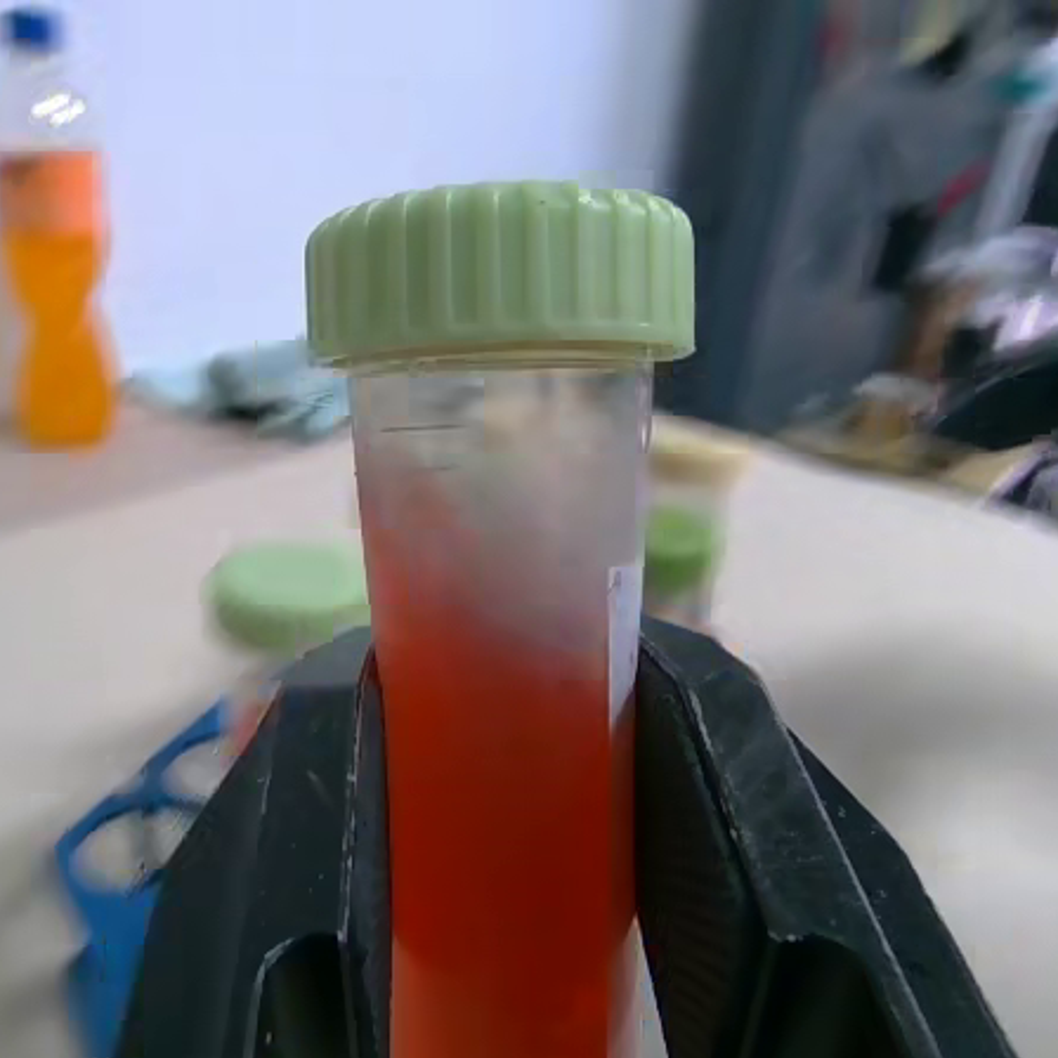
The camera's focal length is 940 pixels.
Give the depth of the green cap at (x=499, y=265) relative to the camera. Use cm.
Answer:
~7.0 cm.
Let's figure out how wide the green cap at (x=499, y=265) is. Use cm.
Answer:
~1.3 cm.
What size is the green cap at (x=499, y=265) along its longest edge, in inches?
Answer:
~1.3 in.
